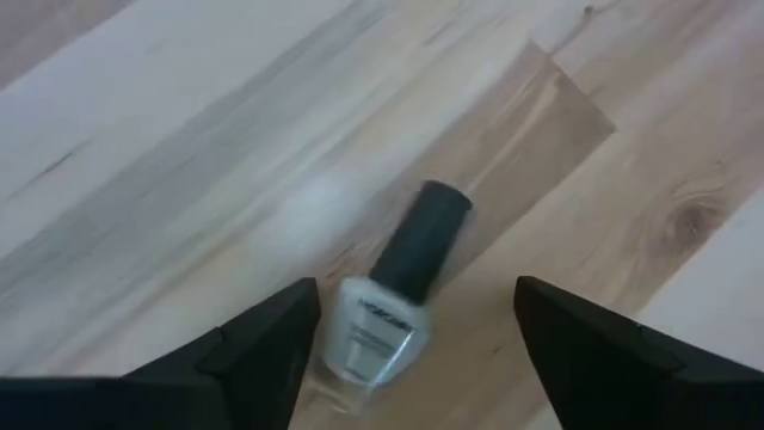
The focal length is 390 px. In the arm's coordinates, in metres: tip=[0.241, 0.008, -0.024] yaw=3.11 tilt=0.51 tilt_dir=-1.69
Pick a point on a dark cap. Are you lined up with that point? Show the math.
Dark cap: at (420, 244)
Where the gripper would land: (420, 286)
Offset right in the image ~ 0.000 m
Offset up in the image ~ 0.011 m
Image right, in the arm's axes = (cos(yaw), sin(yaw)) = (cos(3.11), sin(3.11)) = (-1.000, 0.032)
Image up, in the arm's axes = (-sin(yaw), cos(yaw)) = (-0.032, -1.000)
Move = offset right * image right + offset up * image up = 0.000 * (-1.000, 0.032) + 0.011 * (-0.032, -1.000) = (0.000, -0.011) m
Goal = tip + move = (0.241, 0.008) + (0.000, -0.011) = (0.241, -0.003) m
Length of the move = sqrt(0.000**2 + (-0.011)**2) = 0.011 m
Lined up (within 0.02 m)? 0.011 < 0.02, so yes
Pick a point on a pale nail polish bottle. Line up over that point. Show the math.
Pale nail polish bottle: at (373, 341)
Where the gripper would land: (420, 286)
Offset right in the image ~ -0.014 m
Offset up in the image ~ -0.014 m
Image right, in the arm's axes = (cos(yaw), sin(yaw)) = (cos(3.11), sin(3.11)) = (-1.000, 0.032)
Image up, in the arm's axes = (-sin(yaw), cos(yaw)) = (-0.032, -1.000)
Move = offset right * image right + offset up * image up = -0.014 * (-1.000, 0.032) + (-0.014) * (-0.032, -1.000) = (0.014, 0.014) m
Goal = tip + move = (0.241, 0.008) + (0.014, 0.014) = (0.255, 0.022) m
Length of the move = sqrt(0.014**2 + 0.014**2) = 0.01980 m
Lined up before the move (within 0.02 m)? 0.01980 < 0.02, so yes
